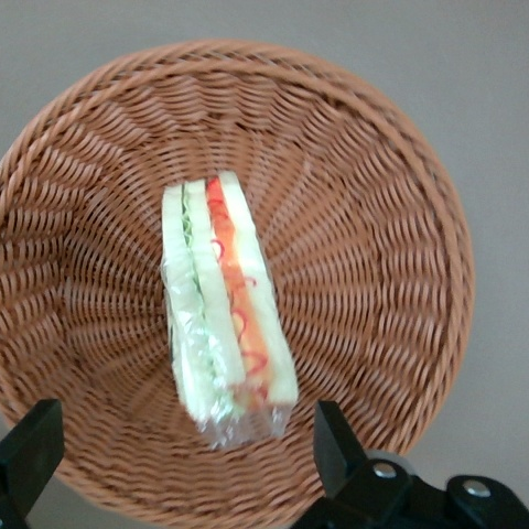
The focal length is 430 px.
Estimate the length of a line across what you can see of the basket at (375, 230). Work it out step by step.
Real size ≈ 29.1 cm
Edges: (1, 411), (432, 152)
Apparent size = √((432 − 1)² + (411 − 152)²) = 503 px
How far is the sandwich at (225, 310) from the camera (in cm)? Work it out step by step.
Real size ≈ 5.4 cm
Edges: (168, 326), (274, 298)
Apparent size = √((274 − 168)² + (326 − 298)²) = 110 px
Distance = focal length × real size / apparent size = 430 × 5.4 / 110 = 21.1 cm
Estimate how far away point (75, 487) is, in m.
0.262
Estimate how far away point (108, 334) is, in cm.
28.8
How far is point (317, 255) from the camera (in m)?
0.286
